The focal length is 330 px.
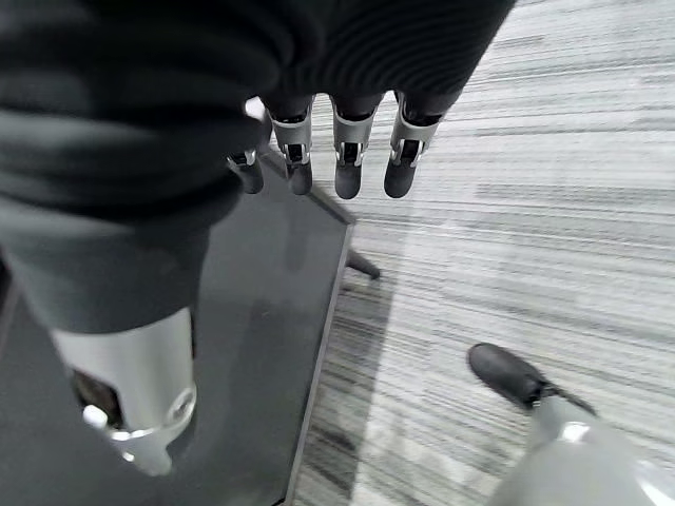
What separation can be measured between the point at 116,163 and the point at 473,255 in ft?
2.069

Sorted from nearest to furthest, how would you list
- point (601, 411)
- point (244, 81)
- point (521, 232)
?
point (244, 81) → point (601, 411) → point (521, 232)

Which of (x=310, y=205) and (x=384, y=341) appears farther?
(x=384, y=341)

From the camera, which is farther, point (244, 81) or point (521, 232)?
point (521, 232)

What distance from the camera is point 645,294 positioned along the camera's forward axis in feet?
1.563

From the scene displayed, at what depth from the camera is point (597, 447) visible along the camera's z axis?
0.878 ft

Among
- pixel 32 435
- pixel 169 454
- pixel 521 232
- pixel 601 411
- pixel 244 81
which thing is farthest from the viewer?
pixel 521 232

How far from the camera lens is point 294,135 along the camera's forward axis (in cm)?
15.3

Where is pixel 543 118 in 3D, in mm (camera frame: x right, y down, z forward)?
(397, -266, 600)

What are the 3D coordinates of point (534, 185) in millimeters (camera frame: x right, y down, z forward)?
(368, -143, 582)

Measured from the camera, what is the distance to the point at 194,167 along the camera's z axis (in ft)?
0.180

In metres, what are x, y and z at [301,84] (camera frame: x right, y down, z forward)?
(-0.005, -0.043, 0.079)

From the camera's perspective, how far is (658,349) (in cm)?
45.6

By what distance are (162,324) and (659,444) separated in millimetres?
641

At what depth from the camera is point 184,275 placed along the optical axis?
6.4 centimetres

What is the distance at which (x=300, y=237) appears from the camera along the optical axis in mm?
346

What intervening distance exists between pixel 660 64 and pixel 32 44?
824 mm

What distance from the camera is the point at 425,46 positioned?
7.2 centimetres

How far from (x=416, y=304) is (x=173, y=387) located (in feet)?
1.949

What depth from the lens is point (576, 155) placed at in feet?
1.843

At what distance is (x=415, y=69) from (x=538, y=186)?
618mm

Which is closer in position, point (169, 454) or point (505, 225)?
point (169, 454)

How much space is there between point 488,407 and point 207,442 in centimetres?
45.0
